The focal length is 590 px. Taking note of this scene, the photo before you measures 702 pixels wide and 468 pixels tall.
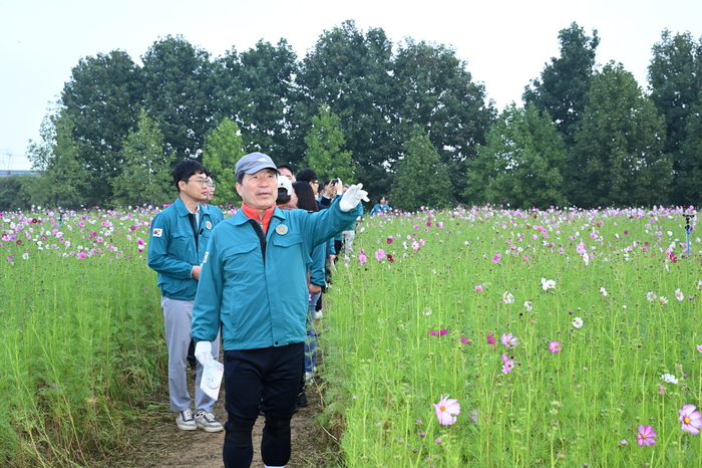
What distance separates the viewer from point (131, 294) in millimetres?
6141

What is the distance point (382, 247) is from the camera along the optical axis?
10.1m

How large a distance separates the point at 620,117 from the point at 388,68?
56.0ft

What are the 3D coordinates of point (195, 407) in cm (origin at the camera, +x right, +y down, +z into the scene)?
(-140, 155, 533)

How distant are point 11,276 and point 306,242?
494 centimetres

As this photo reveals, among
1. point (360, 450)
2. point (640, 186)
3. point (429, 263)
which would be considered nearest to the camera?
point (360, 450)

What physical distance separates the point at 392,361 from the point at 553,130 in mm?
38746

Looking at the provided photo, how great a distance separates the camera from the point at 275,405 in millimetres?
3125

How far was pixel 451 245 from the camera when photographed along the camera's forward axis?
10.4m

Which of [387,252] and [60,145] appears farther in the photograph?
[60,145]

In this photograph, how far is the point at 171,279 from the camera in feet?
15.5

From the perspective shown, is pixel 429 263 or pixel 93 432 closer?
pixel 93 432

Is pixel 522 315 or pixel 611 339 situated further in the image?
pixel 522 315

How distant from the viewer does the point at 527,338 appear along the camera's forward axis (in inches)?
163

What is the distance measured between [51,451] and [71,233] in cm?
807

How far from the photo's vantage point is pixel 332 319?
5828 mm

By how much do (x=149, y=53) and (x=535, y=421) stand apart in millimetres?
49379

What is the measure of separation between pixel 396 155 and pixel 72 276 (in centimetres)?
3769

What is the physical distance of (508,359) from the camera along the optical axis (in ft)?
12.1

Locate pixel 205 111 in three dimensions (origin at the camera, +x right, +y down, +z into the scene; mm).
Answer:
(-11453, -9564, 46625)

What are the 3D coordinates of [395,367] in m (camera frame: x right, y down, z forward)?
(0.30, 0.88, 3.96)

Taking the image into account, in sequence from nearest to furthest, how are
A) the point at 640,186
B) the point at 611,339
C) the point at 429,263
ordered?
the point at 611,339 → the point at 429,263 → the point at 640,186

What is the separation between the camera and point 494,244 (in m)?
9.98
